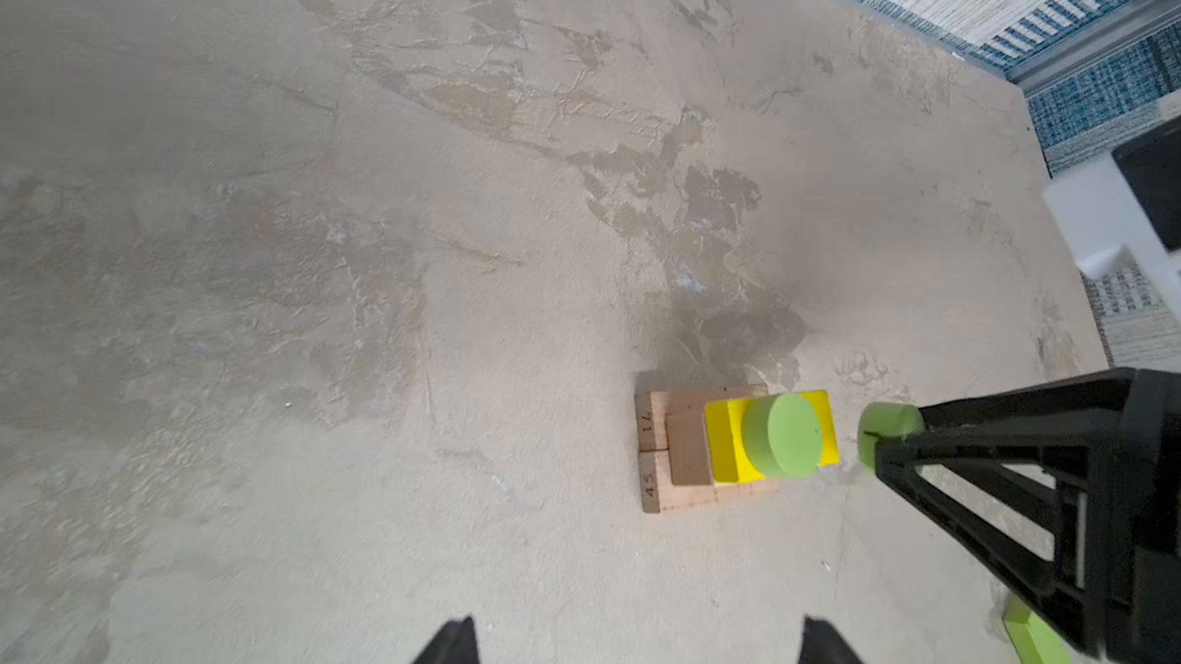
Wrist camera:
To widen the gap between the lime green bar at (1047, 660) and the lime green disc at (784, 440) by nudging only the lime green disc at (784, 440), which side of the lime green disc at (784, 440) do you touch, left or right, in the camera's view? Answer in JSON.
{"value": "right"}
Is the x-value of the lime green disc at (784, 440) larger than that of the lime green bar at (1047, 660) in the image? Answer in JSON.
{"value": "no"}
For a time-of-flight sensor at the lens, would the lime green disc at (784, 440) or the lime green bar at (1047, 660) return its echo earlier? Answer the lime green disc at (784, 440) or the lime green bar at (1047, 660). Answer in JSON.
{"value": "the lime green disc"}
